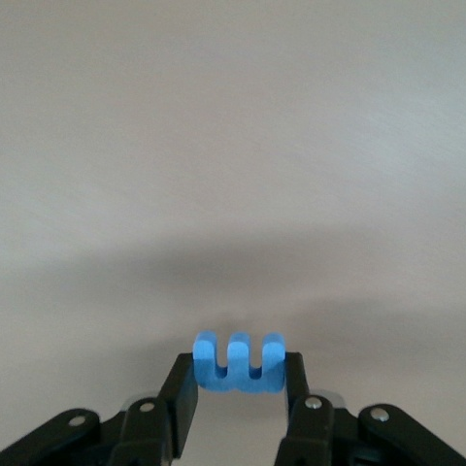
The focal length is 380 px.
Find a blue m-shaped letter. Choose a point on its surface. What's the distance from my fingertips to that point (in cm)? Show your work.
Where the fingertips would meet: pixel (239, 371), depth: about 16.4 cm
Blue m-shaped letter: pixel (238, 355), depth: about 14.6 cm
Ahead = object depth - fingertip depth = 14.6 - 16.4 = -1.8 cm
Right of the fingertips: about 0.1 cm
Down from the fingertips: about -1.2 cm
Distance = sqrt(ahead^2 + right^2 + down^2) = sqrt((-1.8)^2 + 0.1^2 + (-1.2)^2) = 2.2 cm
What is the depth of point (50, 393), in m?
0.23
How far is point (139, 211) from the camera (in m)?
0.21
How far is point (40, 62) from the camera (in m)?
0.21
